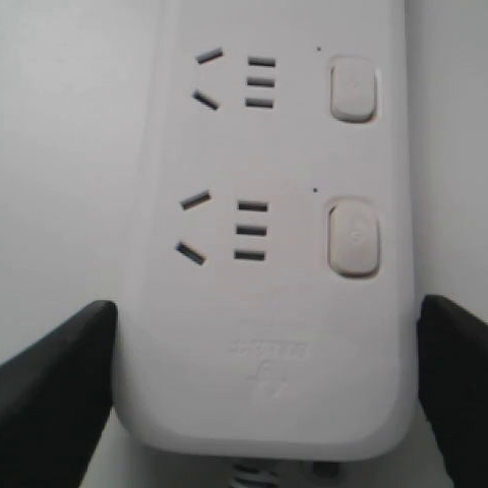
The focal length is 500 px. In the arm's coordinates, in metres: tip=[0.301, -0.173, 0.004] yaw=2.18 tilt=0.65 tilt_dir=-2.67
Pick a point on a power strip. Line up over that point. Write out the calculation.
Power strip: pixel (265, 253)
Going straight down, the gripper lands at: (269, 354)
Gap right in the image ≈ -0.003 m
Gap up in the image ≈ 0.023 m
Image right, in the arm's axes = (cos(yaw), sin(yaw)) = (cos(2.18), sin(2.18)) = (-0.572, 0.820)
Image up, in the arm's axes = (-sin(yaw), cos(yaw)) = (-0.820, -0.572)
Move = gap right × image right + gap up × image up = -0.003 × (-0.572, 0.820) + 0.023 × (-0.820, -0.572) = (-0.017, -0.016) m
New position = tip + move = (0.301, -0.173) + (-0.017, -0.016) = (0.284, -0.189) m
Length of the move = √((-0.017)² + (-0.016)²) = 0.023 m
Lined up already (within 0.02 m)? 0.023 ≥ 0.02, so no
